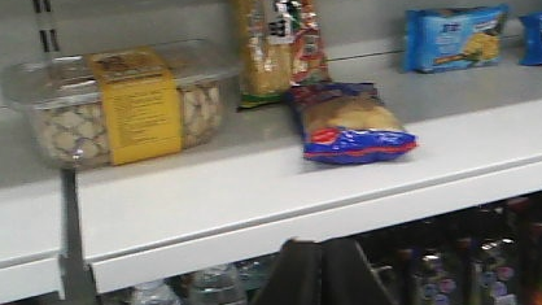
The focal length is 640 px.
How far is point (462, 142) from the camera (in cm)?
71.7
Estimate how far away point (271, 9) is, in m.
0.825
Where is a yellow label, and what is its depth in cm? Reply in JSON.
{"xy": [141, 104], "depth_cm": 65.7}
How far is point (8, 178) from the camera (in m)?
0.667
